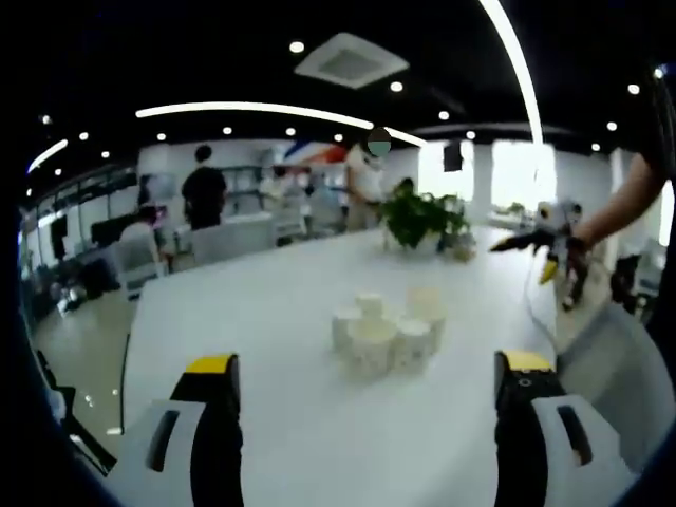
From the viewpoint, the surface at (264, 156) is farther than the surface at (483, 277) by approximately 153.0 inches.
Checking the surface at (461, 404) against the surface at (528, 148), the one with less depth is the surface at (461, 404).
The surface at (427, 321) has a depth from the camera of 13.5 inches.
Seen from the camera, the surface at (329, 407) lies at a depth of 10.4 inches.
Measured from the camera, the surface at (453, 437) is 7.9 inches away.
